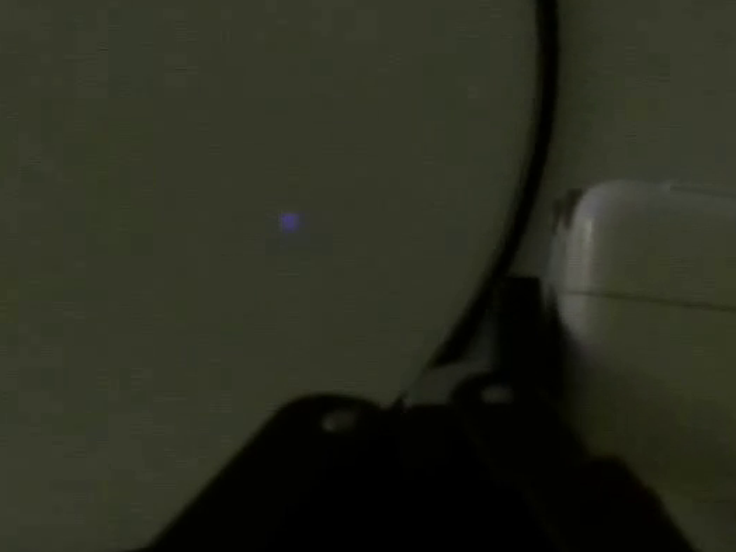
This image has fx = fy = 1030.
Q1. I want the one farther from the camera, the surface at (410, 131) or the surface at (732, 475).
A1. Ranking the surface at (410, 131) and the surface at (732, 475) by depth, the farther comes out as the surface at (410, 131).

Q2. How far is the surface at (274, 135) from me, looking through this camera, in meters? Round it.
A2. Seen from the camera, the surface at (274, 135) lies at a depth of 0.19 metres.

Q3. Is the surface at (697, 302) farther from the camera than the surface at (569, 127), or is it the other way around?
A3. Comparing the surface at (697, 302) with the surface at (569, 127), the object at greater depth is the surface at (569, 127).

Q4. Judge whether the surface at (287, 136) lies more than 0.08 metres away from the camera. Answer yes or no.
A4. Yes.

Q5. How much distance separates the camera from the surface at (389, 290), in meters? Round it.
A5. Seen from the camera, the surface at (389, 290) lies at a depth of 0.19 metres.

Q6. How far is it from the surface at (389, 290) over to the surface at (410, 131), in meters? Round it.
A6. From the surface at (389, 290) to the surface at (410, 131) it is 0.03 metres.

